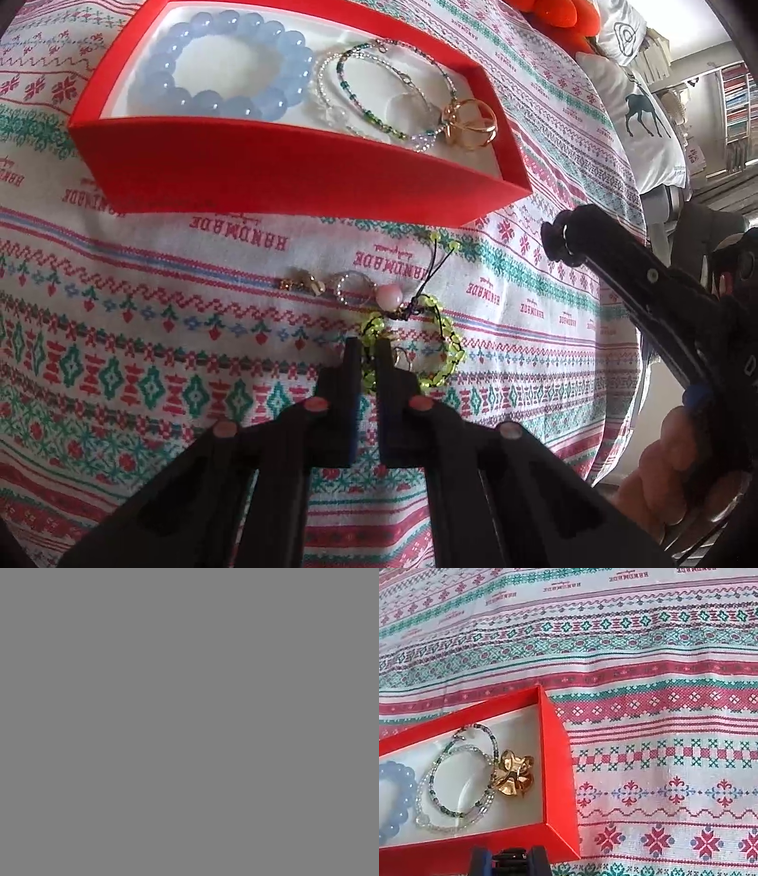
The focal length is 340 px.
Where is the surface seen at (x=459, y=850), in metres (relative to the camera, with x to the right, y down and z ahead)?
(-0.057, 0.068, 0.163)

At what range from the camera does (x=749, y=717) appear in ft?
0.658

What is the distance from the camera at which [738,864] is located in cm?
15.5

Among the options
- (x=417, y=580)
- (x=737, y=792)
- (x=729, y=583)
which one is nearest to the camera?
(x=737, y=792)

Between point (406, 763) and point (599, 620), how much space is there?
206 millimetres

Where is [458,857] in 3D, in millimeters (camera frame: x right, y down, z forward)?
(-61, 76, 171)

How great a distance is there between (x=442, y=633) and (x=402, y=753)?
0.602ft

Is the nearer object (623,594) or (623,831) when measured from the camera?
(623,831)

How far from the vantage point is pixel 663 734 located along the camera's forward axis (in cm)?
21.1

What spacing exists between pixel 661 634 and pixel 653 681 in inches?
2.10

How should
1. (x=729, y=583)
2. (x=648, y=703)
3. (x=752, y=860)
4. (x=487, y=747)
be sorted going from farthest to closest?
1. (x=729, y=583)
2. (x=648, y=703)
3. (x=487, y=747)
4. (x=752, y=860)

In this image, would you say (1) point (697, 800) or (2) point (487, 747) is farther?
(2) point (487, 747)

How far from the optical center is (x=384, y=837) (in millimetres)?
188

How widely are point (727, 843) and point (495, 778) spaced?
0.442 ft

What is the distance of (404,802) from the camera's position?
200 mm

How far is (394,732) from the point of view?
0.309 metres

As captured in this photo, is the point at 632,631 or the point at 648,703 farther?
the point at 632,631

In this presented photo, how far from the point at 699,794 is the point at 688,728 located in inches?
1.78

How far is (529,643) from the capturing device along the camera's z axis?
290mm

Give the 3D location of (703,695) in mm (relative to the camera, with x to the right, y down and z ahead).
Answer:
(91, -20, 216)

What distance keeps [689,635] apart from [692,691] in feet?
0.199

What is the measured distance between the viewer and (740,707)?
0.677ft

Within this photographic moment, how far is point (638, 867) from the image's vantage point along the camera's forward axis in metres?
0.169
